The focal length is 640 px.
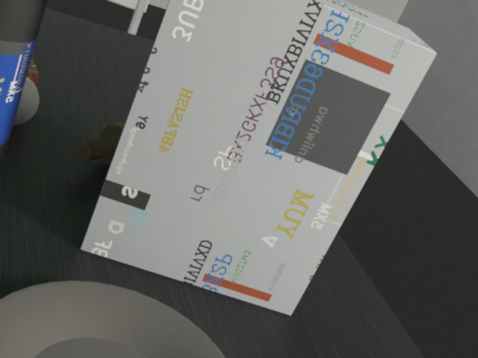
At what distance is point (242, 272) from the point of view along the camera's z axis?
1.455 feet

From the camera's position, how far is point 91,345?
1.162 ft

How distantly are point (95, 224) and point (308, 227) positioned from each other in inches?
5.58

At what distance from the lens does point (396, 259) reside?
109.19 inches

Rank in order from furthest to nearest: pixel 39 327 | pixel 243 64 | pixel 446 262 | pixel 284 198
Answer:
pixel 446 262
pixel 284 198
pixel 243 64
pixel 39 327

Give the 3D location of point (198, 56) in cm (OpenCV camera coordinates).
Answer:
(-2.4, -7.2, 37.4)

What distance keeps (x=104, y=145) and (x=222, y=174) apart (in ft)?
0.498

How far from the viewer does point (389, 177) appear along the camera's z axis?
367.6 centimetres

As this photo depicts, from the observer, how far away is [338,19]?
36.7 cm

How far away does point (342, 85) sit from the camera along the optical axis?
15.15 inches

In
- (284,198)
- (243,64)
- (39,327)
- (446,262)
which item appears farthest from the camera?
(446,262)

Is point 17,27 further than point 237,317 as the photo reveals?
No

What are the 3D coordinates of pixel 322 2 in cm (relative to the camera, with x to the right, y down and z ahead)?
(4.8, -10.2, 36.8)

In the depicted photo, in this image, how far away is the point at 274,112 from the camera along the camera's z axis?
1.284 ft

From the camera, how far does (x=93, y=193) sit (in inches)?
19.71

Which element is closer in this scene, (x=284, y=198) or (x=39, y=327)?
(x=39, y=327)

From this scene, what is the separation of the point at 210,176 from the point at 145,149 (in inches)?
1.77

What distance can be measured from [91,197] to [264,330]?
0.554 ft

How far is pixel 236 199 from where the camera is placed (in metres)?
0.417

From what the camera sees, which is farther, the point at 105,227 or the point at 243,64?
the point at 105,227

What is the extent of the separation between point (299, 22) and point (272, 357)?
21.1 centimetres

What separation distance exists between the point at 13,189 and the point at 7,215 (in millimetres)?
35

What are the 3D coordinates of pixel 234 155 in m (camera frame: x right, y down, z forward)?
(-0.003, -0.015, 0.403)
